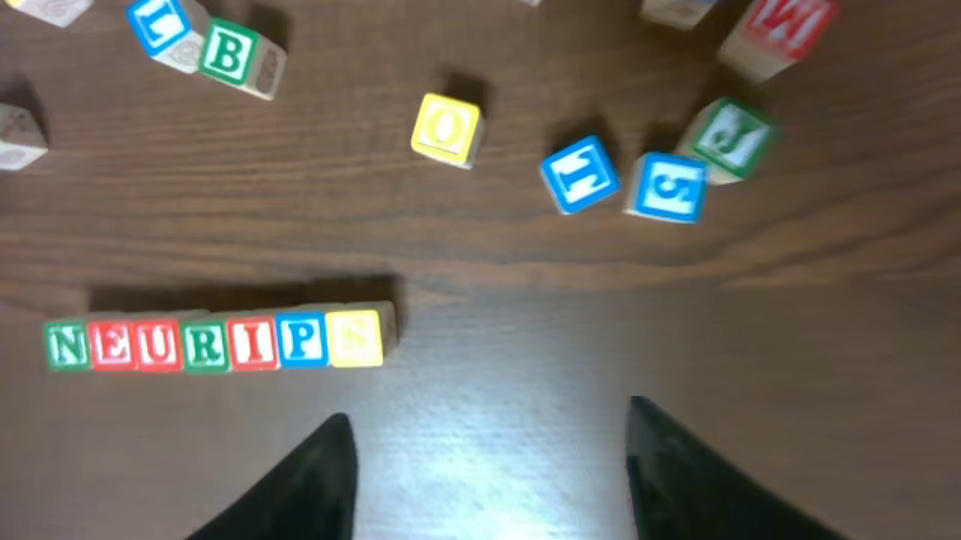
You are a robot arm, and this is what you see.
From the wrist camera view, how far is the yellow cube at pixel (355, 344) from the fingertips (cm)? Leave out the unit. 18.5
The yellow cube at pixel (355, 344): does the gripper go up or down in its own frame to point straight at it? down
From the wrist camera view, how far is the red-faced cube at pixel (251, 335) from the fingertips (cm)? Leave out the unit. 22.0
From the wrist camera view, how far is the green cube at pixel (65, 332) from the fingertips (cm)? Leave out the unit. 31.5
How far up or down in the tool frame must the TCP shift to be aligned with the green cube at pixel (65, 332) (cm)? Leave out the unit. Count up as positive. -8.5
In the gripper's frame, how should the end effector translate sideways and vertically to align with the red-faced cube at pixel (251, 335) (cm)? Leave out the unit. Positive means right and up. (-12.8, -7.8)
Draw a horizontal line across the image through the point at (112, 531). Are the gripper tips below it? no
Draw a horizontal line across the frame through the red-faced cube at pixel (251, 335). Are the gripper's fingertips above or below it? below
